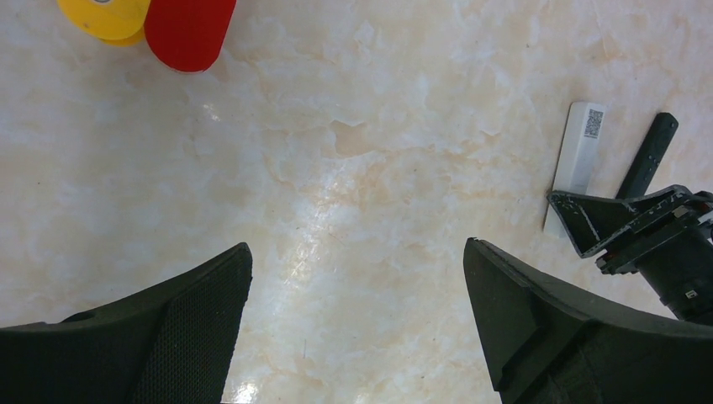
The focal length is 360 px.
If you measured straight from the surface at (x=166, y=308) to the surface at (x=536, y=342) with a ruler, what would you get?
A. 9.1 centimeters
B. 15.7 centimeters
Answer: A
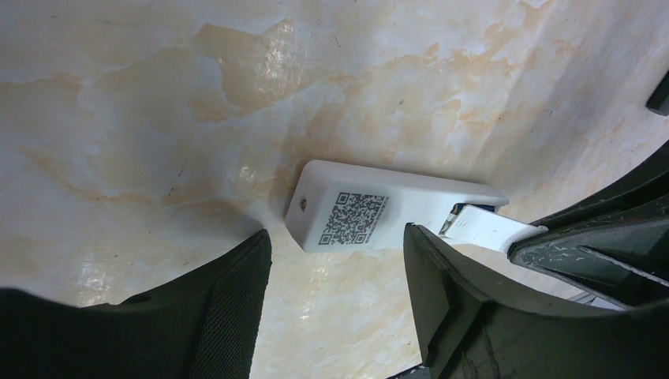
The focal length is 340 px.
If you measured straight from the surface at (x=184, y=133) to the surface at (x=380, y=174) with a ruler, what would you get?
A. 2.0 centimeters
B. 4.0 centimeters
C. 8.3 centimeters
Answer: C
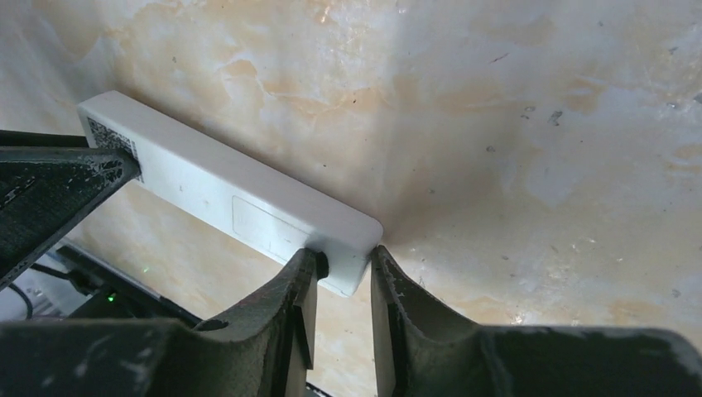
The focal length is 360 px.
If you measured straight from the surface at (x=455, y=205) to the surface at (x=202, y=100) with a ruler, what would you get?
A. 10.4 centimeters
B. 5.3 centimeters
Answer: A
